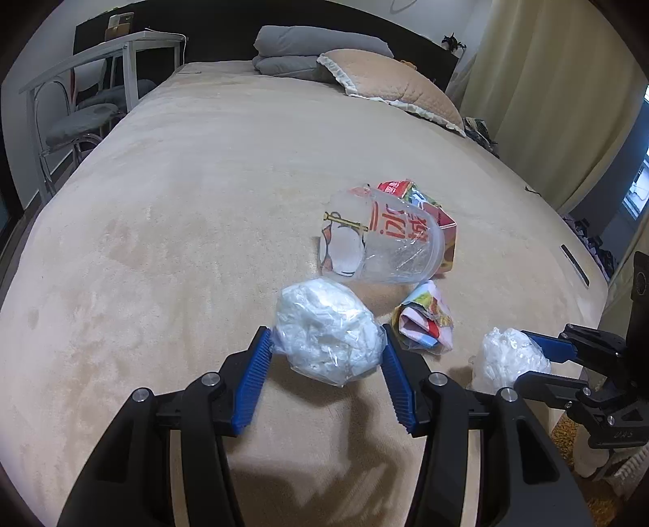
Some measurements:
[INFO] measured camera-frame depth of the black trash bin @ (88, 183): Not in view.
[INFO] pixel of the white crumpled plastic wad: (326, 338)
